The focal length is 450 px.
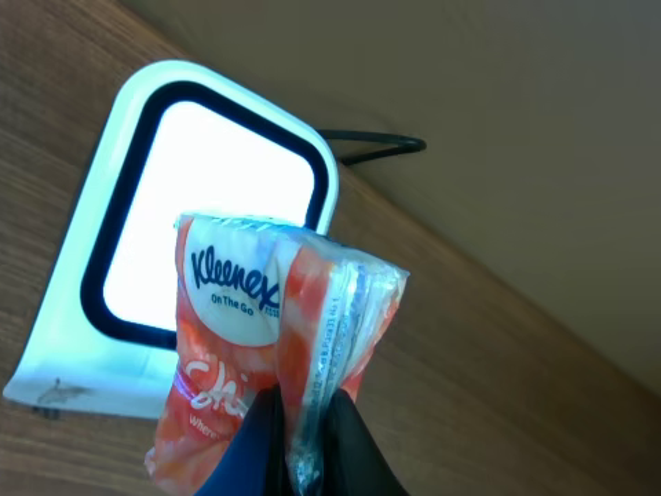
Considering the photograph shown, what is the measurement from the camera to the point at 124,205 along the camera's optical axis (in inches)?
5.26

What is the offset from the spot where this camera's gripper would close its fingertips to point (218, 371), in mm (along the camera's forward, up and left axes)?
(6, 6, 20)

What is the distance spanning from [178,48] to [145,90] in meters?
0.133

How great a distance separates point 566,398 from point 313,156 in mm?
413

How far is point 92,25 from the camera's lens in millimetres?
217

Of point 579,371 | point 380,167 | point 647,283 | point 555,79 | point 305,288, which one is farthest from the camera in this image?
point 579,371

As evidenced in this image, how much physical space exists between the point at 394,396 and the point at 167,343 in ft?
0.635

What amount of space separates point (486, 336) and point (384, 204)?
150mm

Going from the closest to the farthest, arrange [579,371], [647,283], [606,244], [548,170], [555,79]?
[555,79] < [548,170] < [606,244] < [647,283] < [579,371]

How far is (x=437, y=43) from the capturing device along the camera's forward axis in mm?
219

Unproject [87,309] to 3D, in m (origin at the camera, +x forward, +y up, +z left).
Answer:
(0.129, -0.018, 0.073)

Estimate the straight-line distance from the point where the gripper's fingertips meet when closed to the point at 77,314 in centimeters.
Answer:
7.9

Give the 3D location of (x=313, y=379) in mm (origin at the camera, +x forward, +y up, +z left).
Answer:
(80, -23, 3)

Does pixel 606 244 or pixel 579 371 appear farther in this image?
pixel 579 371

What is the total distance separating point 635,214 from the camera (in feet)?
0.987

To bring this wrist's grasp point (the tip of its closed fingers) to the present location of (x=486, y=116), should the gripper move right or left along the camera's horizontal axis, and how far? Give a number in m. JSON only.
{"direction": "right", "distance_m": 0.092}

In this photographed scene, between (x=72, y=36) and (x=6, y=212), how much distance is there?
0.313 ft

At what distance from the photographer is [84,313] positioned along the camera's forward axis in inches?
5.08

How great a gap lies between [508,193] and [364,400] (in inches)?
6.58

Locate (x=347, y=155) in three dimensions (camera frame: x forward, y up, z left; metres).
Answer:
(0.304, 0.063, -0.011)

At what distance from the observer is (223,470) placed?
2.38 inches

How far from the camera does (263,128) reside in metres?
0.159

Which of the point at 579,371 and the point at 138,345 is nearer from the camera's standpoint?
the point at 138,345

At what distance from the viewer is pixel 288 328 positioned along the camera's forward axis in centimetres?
8.3

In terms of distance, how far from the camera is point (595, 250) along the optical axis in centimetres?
34.6

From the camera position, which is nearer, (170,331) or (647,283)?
(170,331)

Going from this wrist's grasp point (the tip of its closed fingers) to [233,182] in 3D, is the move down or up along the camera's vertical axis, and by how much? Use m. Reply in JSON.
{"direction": "up", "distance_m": 0.057}
